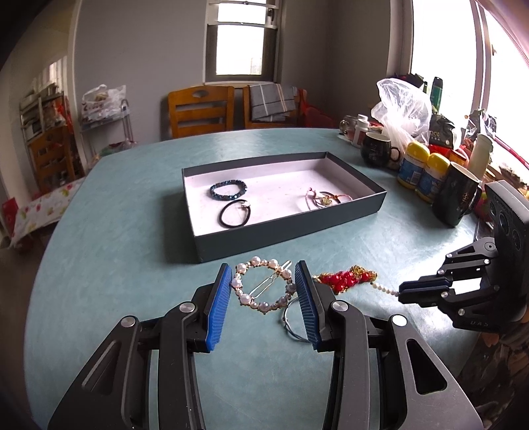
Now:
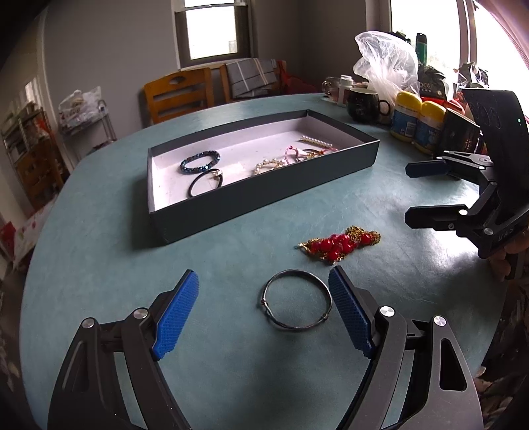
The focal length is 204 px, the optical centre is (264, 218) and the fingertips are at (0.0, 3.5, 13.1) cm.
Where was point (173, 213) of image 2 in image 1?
[213, 239]
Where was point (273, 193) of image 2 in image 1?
[295, 231]
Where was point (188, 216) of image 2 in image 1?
[225, 243]
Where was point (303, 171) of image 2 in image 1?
[321, 216]
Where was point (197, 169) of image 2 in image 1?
[227, 197]
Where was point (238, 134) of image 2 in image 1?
[264, 168]
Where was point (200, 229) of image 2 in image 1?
[232, 254]
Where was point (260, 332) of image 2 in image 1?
[280, 341]
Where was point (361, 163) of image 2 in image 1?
[369, 210]
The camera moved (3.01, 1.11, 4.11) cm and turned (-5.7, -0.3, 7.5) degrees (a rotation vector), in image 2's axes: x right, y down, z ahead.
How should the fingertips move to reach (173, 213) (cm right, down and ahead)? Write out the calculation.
Same point in image 1: (213, 239)
Lens distortion: too large to triangulate
Depth ≈ 16.0 cm
Right of the camera ≈ -7.7 cm
Down from the camera ≈ -0.4 cm
Offset = (right, down, depth) − fingertips = (-7.7, -0.4, 16.0) − (0.0, 3.5, 13.1) = (-7.7, -3.9, 2.9) cm
Is that point where the fingertips would close? no
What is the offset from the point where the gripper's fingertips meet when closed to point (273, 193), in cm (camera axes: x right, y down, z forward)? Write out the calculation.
Same point in image 1: (295, 231)
Lens distortion: small
Corrected for the turn = (295, 231) rotated by (5.7, 0.3, -7.5) degrees = (296, 207)
Disparity in x = 296 − 273 = 23 px
Pixels from centre = 296 − 264 = 32 px
Depth = (focal length × move right − pixels from centre × move ahead) ÷ disparity = (204 × 3.01 − 32 × 4.11) ÷ 23 = (614.04 − 131.52) ÷ 23 = 482.52 ÷ 23 = 21.0 cm
Right of the camera = (x − centre x) × depth ÷ focal length = (273 − 264) × 21.0 ÷ 204 = 0.9 cm
Down from the camera = (y − centre y) × depth ÷ focal length = (193 − 218) × 21.0 ÷ 204 = -2.6 cm
Offset = (right, down, depth) − fingertips = (0.9, -2.6, 21.0) − (0.0, 3.5, 13.1) = (0.9, -6.1, 7.9) cm
Is that point where the fingertips would close? no
